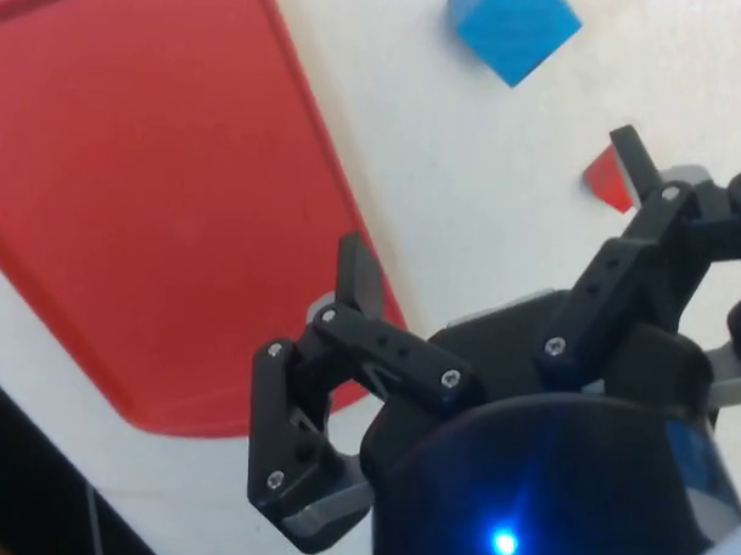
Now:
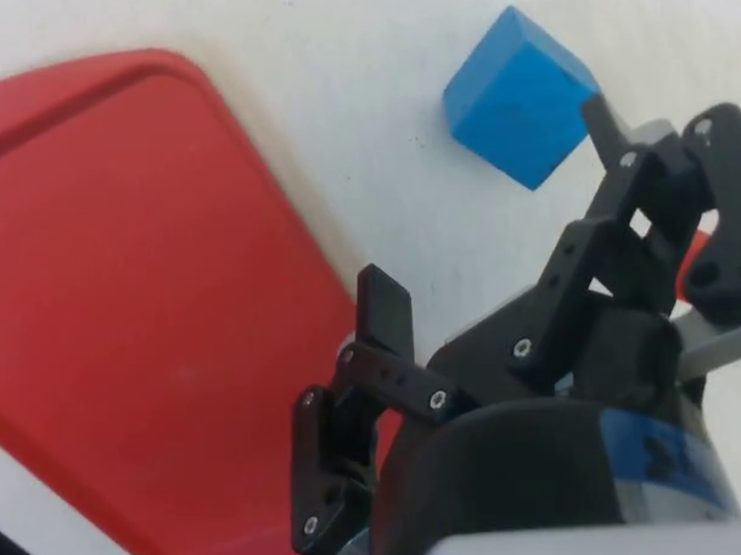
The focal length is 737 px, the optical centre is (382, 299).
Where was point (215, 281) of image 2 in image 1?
[229, 145]
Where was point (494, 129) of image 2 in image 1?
[491, 29]
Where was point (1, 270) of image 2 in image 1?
[40, 108]
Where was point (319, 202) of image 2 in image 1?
[330, 84]
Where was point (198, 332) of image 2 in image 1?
[205, 191]
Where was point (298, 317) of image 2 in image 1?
[294, 188]
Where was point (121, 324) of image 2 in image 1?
[137, 174]
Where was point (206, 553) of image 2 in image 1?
[173, 405]
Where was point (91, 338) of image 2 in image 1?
[109, 184]
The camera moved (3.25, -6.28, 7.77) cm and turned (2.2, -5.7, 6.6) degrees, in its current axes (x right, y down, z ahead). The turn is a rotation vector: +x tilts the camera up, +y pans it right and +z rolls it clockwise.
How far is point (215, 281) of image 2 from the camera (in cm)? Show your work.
Match in image 1: (229, 145)
Lens distortion: small
Corrected for the turn = (229, 145) rotated by (-2.2, 5.7, -6.6) degrees = (290, 191)
Shift in y = 191 - 281 = -90 px
Pixels from centre = 191 - 299 = -108 px
Depth = (focal length * move down - pixels from centre * move ahead) / shift = (737 * (-6.28) - (-108) * 7.77) / (-90) = (-4628.36 - (-839.16)) / (-90) = -3789.2 / (-90) = 42.1 cm
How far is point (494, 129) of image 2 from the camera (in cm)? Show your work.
Match in image 1: (491, 29)
Lens distortion: small
Corrected for the turn = (491, 29) rotated by (-2.2, 5.7, -6.6) degrees = (535, 41)
Shift in y = 41 - 129 = -88 px
Pixels from centre = 41 - 299 = -258 px
Depth = (focal length * move down - pixels from centre * move ahead) / shift = (737 * (-6.28) - (-258) * 7.77) / (-88) = (-4628.36 - (-2004.66)) / (-88) = -2623.7 / (-88) = 29.8 cm
